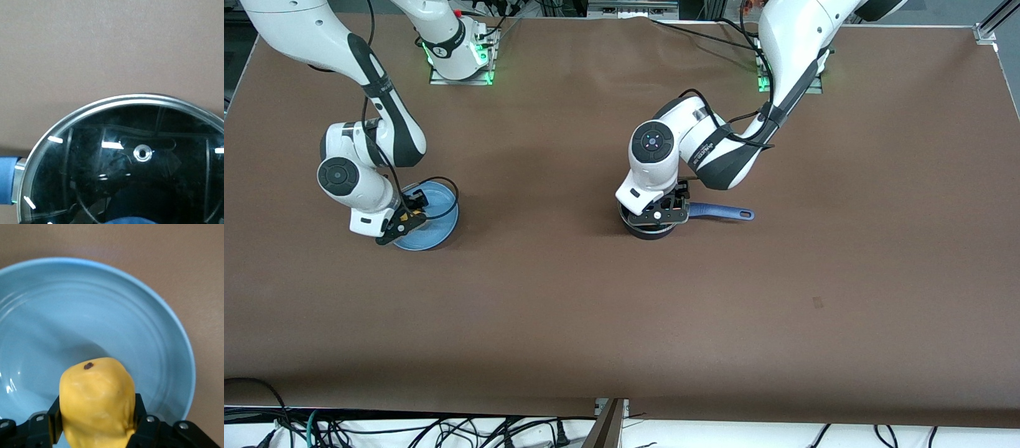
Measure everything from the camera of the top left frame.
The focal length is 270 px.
depth from camera for pixel [162, 147]
Use inches. A rough figure will do. Format: JSON
Answer: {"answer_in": 7}
Tell me the distance between pixel [130, 88] and pixel [221, 221]. Use inches. A rough figure will do. Format: JSON
Answer: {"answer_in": 5}
Work out how far pixel [214, 206] is from the camera's viewpoint. Use inches. A rough figure will do. Format: JSON
Answer: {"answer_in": 7}
Does the gap between the lens and pixel [130, 88] exceed 5 in? Format: JSON
Answer: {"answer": true}
What's the depth to pixel [163, 11]? Use inches. A rough figure will do. Format: JSON
Answer: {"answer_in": 9}
What's the depth to pixel [221, 221]? Use inches. A rough figure will do. Format: JSON
Answer: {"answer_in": 7}
